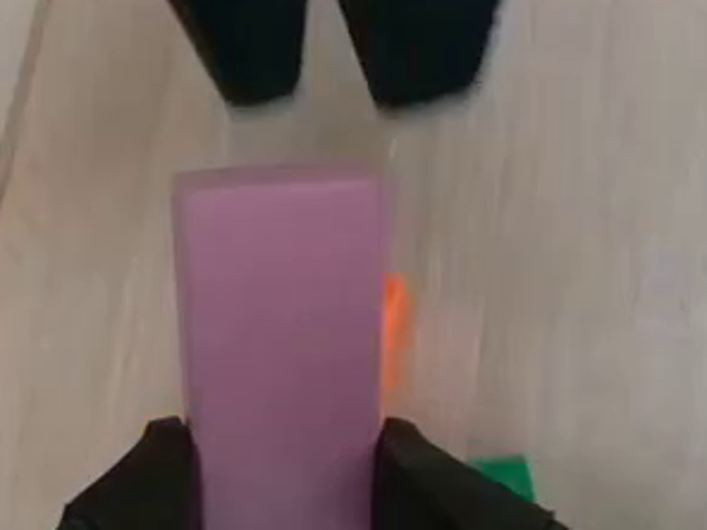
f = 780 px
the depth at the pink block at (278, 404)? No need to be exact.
The depth is 4 in.
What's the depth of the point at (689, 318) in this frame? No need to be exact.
Somewhere near 7 in.
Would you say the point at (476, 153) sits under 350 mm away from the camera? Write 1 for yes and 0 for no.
1
